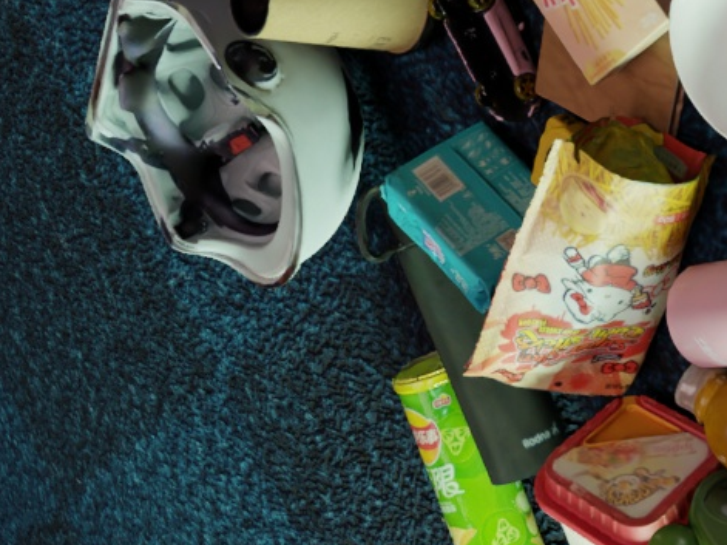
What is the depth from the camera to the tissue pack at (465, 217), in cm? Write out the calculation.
Edges: (384, 178), (493, 292)
True size across the line of sight ~ 11.0 cm
Size in the image = sqrt((493 - 384)**2 + (292 - 178)**2) = 158 px
Focal length ~ 1420 px
Distance from the camera = focal length * true size / size in the image = 1420 * 11.0 / 158 = 98.9 cm
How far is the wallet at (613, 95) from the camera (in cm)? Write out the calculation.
Edges: (536, 68), (683, 91)
True size across the line of sight ~ 9.5 cm
Size in the image = sqrt((683 - 536)**2 + (91 - 68)**2) = 149 px
Distance from the camera = focal length * true size / size in the image = 1420 * 9.5 / 149 = 90.5 cm
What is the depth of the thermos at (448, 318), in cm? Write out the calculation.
Edges: (368, 189), (534, 476)
True size across the line of sight ~ 24.9 cm
Size in the image = sqrt((534 - 368)**2 + (476 - 189)**2) = 332 px
Distance from the camera = focal length * true size / size in the image = 1420 * 24.9 / 332 = 106.5 cm
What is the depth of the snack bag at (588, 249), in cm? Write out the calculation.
Edges: (666, 135), (572, 394)
True size across the line of sight ~ 17.9 cm
Size in the image = sqrt((666 - 572)**2 + (394 - 135)**2) = 276 px
Distance from the camera = focal length * true size / size in the image = 1420 * 17.9 / 276 = 92.1 cm
